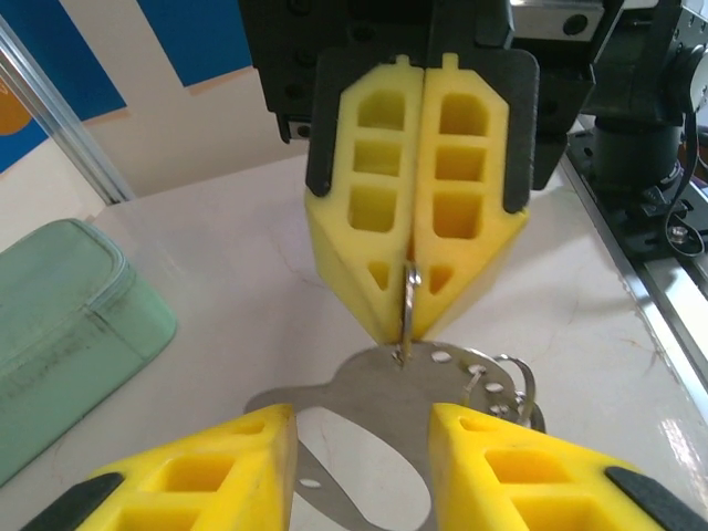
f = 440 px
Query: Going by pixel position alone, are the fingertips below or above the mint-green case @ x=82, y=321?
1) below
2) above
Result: 1)
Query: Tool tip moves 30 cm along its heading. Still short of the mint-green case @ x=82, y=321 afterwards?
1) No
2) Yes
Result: 1)
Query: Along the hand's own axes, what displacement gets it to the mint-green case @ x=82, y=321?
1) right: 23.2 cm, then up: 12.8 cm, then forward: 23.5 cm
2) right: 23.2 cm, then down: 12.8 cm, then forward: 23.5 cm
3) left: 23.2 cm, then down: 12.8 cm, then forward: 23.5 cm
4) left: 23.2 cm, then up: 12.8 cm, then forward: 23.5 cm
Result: 3)
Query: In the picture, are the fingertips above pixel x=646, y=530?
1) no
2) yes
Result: 2)
